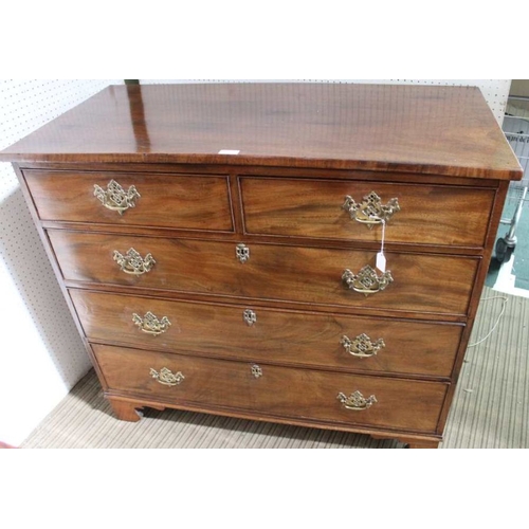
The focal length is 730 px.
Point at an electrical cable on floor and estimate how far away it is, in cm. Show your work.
Location: (495, 324)
Opposite edges: (469, 348), (503, 296)
Apparent size = sqrt((503 - 469)**2 + (348 - 296)**2) = 62 px
Actual size ~ 19.1 cm
Distance = focal length * actual size / apparent size = 730 * 19.1 / 62 = 224.9 cm
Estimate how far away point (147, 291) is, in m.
1.67
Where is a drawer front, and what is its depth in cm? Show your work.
Location: (268, 272)
Opposite edges: (55, 253), (471, 288)
Apparent size = sqrt((471 - 55)**2 + (288 - 253)**2) = 417 px
Actual size ~ 88.9 cm
Distance = focal length * actual size / apparent size = 730 * 88.9 / 417 = 155.6 cm
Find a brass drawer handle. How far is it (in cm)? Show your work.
Location: (370, 210)
Opposite edges: (342, 207), (399, 211)
Apparent size = sqrt((399 - 342)**2 + (211 - 207)**2) = 57 px
Actual size ~ 11.0 cm
Distance = focal length * actual size / apparent size = 730 * 11.0 / 57 = 140.9 cm
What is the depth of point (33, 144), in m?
1.53
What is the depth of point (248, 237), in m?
1.51
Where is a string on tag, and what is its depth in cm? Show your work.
Location: (381, 253)
Opposite edges: (381, 271), (383, 219)
Apparent size = sqrt((383 - 381)**2 + (271 - 219)**2) = 52 px
Actual size ~ 10.3 cm
Distance = focal length * actual size / apparent size = 730 * 10.3 / 52 = 144.6 cm
